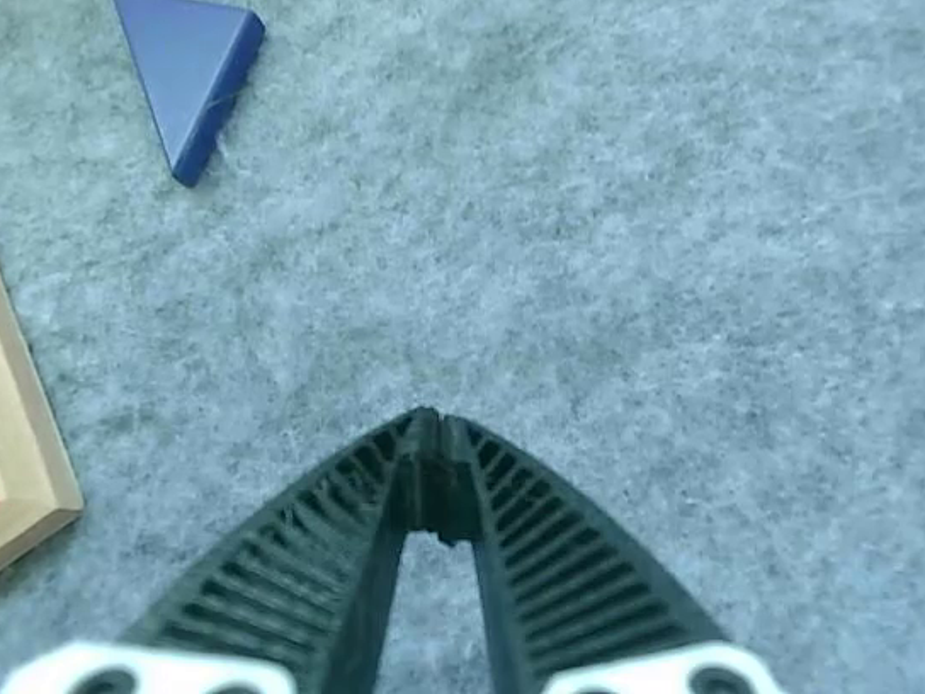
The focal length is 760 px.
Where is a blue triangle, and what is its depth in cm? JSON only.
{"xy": [192, 48], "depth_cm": 19.3}
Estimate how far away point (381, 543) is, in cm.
10.0
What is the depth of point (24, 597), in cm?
16.7
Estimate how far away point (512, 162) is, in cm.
17.2
